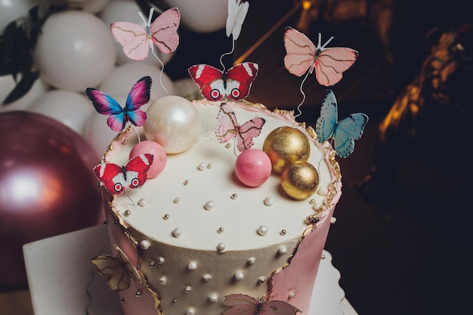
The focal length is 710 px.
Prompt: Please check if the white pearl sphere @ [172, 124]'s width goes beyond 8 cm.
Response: Nope

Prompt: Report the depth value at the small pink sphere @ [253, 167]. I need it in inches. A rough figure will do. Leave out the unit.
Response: 20

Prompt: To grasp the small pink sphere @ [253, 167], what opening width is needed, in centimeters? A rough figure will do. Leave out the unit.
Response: 3

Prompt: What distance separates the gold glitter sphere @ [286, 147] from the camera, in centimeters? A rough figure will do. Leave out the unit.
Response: 54

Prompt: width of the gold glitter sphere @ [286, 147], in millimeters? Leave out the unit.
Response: 34

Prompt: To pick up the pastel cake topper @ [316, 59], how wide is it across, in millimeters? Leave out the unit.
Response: 50

